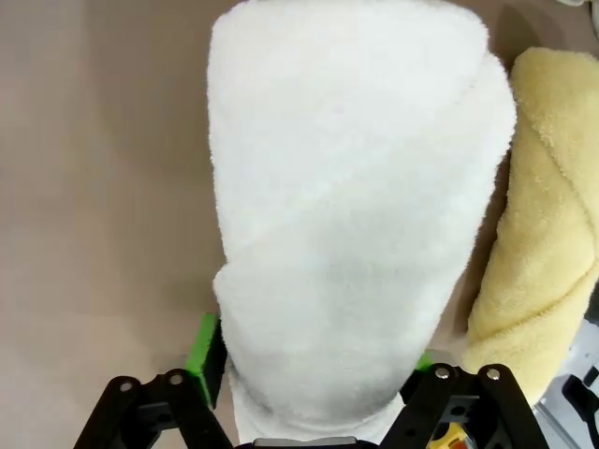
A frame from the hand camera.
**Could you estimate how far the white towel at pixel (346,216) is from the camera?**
2.7 in

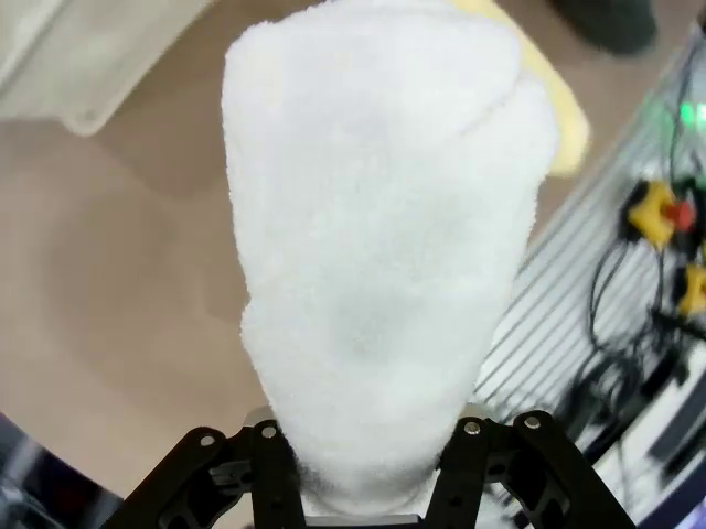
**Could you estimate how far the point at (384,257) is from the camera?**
2.8 in

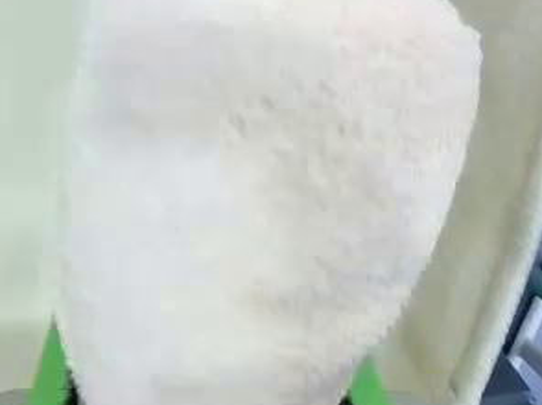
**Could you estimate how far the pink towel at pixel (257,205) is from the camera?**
3.5 in

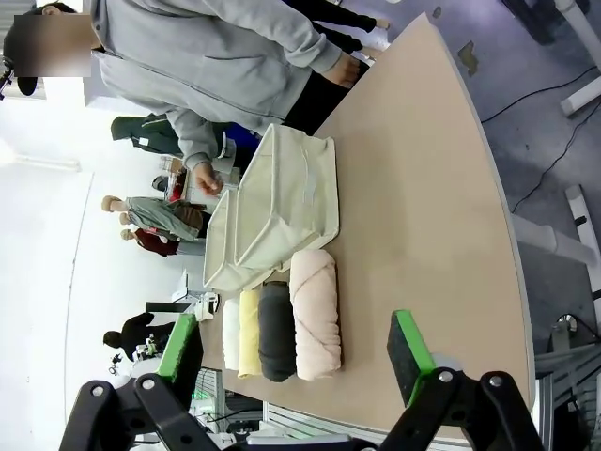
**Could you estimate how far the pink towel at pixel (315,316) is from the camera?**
20.7 in

